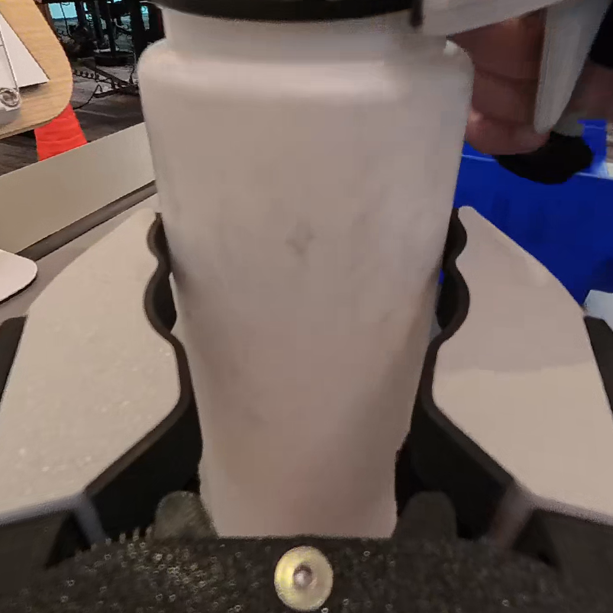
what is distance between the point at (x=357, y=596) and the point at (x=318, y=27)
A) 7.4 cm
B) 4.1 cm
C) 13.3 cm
A
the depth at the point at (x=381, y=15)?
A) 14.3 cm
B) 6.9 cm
B
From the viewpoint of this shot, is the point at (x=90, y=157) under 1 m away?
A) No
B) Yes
B
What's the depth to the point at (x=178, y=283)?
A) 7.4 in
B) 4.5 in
B
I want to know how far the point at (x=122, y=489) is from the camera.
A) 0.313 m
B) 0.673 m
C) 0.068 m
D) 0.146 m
C
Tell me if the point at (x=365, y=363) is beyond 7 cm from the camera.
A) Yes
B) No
A
